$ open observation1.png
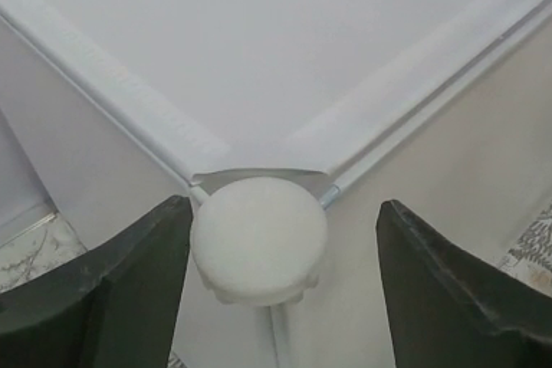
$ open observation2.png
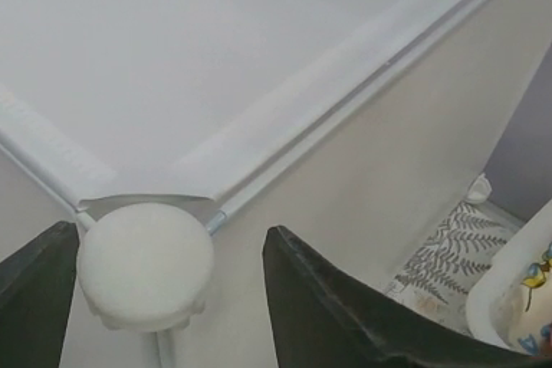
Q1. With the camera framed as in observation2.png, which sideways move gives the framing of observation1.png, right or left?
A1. left

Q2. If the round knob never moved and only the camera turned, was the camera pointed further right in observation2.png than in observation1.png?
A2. yes

